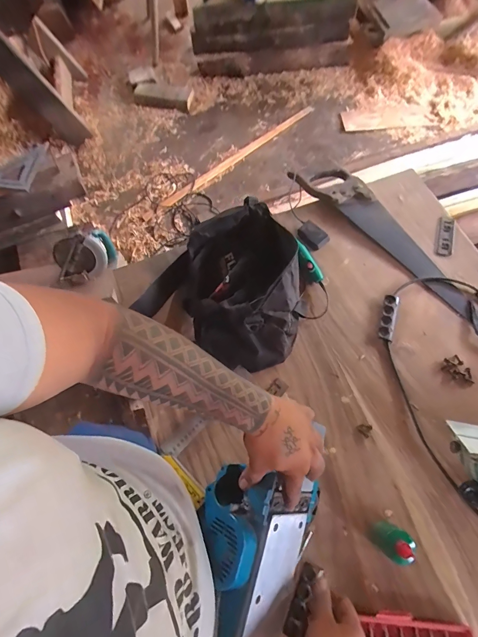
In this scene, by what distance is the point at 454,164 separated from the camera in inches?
71.66

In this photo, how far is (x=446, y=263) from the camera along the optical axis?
774 mm

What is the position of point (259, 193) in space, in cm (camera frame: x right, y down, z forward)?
(11.3, -68.6, 178.5)

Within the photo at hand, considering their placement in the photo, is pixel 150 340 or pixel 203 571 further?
pixel 203 571

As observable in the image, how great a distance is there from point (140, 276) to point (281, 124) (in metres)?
1.711

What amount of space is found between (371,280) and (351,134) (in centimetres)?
167.0

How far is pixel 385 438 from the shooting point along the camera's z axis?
630 millimetres

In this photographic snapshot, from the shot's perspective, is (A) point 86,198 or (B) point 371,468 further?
(A) point 86,198

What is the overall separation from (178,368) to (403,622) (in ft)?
1.805

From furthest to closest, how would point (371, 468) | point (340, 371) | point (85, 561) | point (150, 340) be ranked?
point (340, 371) > point (371, 468) > point (150, 340) > point (85, 561)

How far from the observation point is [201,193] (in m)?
1.716

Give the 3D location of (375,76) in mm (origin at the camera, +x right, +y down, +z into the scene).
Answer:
(932, -1660, 2232)

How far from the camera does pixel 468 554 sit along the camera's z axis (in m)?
0.556

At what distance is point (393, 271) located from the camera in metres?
0.770

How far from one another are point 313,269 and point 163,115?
165.3cm

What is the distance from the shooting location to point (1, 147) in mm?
1514

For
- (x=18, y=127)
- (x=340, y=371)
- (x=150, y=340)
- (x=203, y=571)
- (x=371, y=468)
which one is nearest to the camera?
(x=150, y=340)

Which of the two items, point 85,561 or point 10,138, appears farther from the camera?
point 10,138

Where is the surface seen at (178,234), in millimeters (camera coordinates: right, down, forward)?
(-302, -417, 1621)

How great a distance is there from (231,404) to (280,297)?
29.6 cm

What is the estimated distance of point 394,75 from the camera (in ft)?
7.263

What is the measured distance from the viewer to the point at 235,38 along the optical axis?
210.2 cm

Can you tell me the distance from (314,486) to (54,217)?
5.027ft
